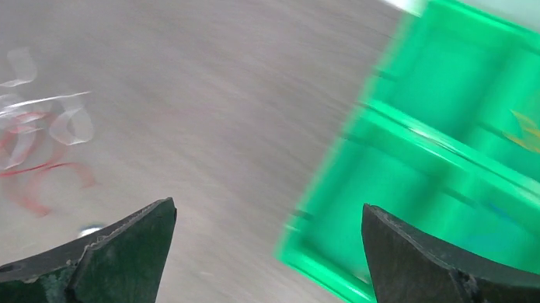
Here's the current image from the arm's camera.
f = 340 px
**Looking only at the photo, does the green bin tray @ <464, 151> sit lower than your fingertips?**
no

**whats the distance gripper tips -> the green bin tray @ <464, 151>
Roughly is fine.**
~25cm

